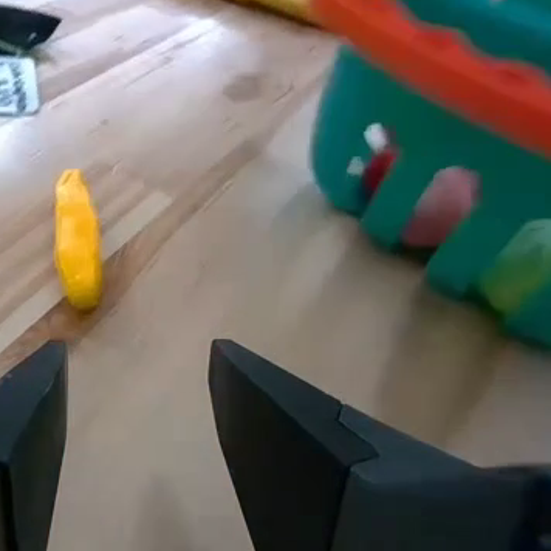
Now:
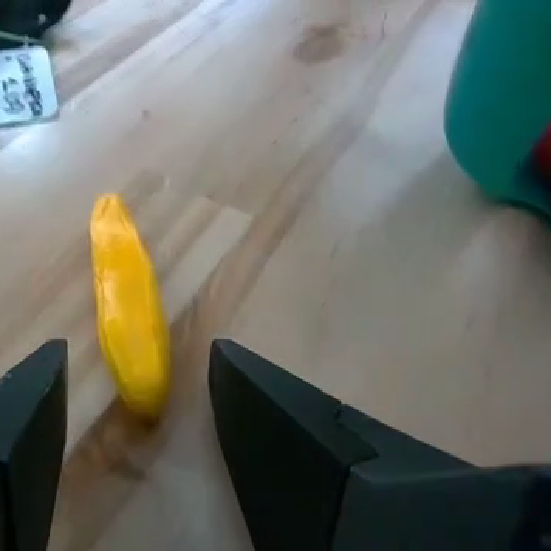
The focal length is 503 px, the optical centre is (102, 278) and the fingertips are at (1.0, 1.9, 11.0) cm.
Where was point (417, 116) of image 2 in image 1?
[299, 148]
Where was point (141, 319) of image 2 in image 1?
[85, 248]
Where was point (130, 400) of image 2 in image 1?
[73, 299]
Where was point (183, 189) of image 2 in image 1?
[126, 175]
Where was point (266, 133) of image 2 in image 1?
[192, 146]
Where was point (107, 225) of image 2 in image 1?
[68, 189]
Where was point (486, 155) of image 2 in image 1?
[336, 178]
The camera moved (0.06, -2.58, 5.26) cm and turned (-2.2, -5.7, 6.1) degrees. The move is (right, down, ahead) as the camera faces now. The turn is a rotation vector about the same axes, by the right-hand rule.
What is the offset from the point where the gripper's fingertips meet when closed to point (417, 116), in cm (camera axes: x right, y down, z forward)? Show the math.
Match in image 1: (299, 148)
Lens distortion: small
With the camera's turn undone = (299, 148) rotated by (2.2, 5.7, -6.1) degrees = (345, 97)
Shift in x = 345 - 417 = -72 px
Pixels from centre = 345 - 102 = 243 px
Depth = (focal length · move right - pixels from centre · move ahead) / shift = (503 · 0.06 - 243 · 5.26) / (-72) = (30.18 - 1278.18) / (-72) = -1248 / (-72) = 17.3 cm
Right of the camera = (x - centre x) · depth / focal length = (417 - 102) · 17.3 / 503 = 10.8 cm
Down from the camera = (y - centre y) · depth / focal length = (116 - 278) · 17.3 / 503 = -5.6 cm
Offset = (right, down, depth) - fingertips = (10.8, -5.6, 17.3) - (1.0, 1.9, 11.0) = (9.8, -7.5, 6.3) cm
Is that point where the fingertips would close? no
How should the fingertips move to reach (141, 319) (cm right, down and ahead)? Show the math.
Match in image 1: (85, 248)
Lens distortion: small
With the camera's turn undone = (85, 248) rotated by (2.2, 5.7, -6.1) degrees = (131, 228)
Shift in y = 228 - 319 = -91 px
Pixels from centre = 228 - 278 = -50 px
Depth = (focal length · move down - pixels from centre · move ahead) / shift = (503 · (-2.58) - (-50) · 5.26) / (-91) = (-1297.74 - (-263)) / (-91) = -1034.74 / (-91) = 11.4 cm
Right of the camera = (x - centre x) · depth / focal length = (141 - 102) · 11.4 / 503 = 0.9 cm
Down from the camera = (y - centre y) · depth / focal length = (319 - 278) · 11.4 / 503 = 0.9 cm
Offset = (right, down, depth) - fingertips = (0.9, 0.9, 11.4) - (1.0, 1.9, 11.0) = (-0.1, -1.0, 0.4) cm
Is that point where the fingertips would close? maybe
